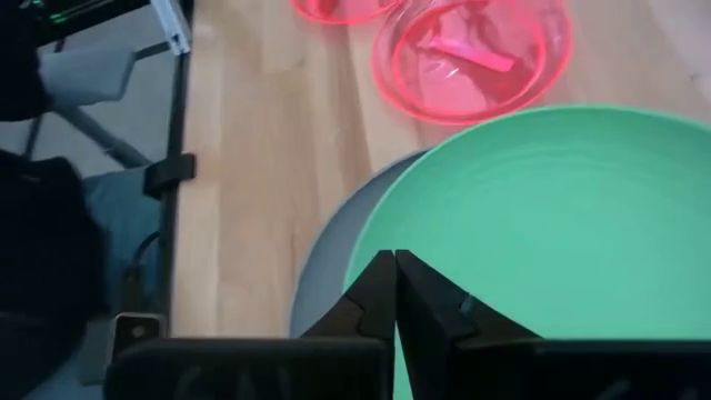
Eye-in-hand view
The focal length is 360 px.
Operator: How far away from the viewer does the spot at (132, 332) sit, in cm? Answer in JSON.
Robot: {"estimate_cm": 26.2}
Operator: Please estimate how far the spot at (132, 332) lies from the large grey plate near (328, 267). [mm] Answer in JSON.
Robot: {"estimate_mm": 152}
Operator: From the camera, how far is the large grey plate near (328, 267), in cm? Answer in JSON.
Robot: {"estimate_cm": 26.5}
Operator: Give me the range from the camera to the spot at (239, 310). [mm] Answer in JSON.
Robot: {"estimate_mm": 278}
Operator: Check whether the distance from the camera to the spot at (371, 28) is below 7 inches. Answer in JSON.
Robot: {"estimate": false}
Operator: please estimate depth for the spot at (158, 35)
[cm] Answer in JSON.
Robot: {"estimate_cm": 43.4}
